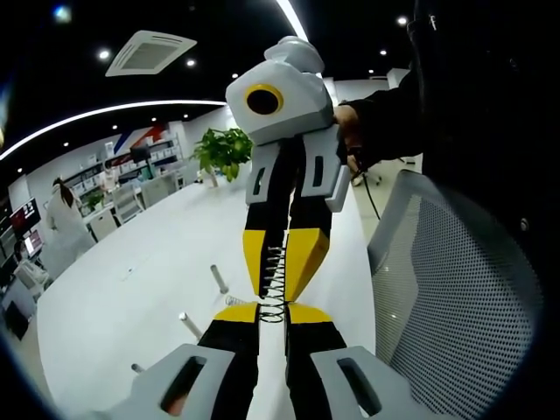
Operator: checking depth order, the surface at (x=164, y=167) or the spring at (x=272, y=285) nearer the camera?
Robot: spring at (x=272, y=285)
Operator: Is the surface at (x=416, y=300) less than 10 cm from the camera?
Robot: no
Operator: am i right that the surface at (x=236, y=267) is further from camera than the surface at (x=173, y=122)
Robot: no
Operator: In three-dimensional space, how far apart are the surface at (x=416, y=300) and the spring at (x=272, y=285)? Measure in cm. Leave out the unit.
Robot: 20
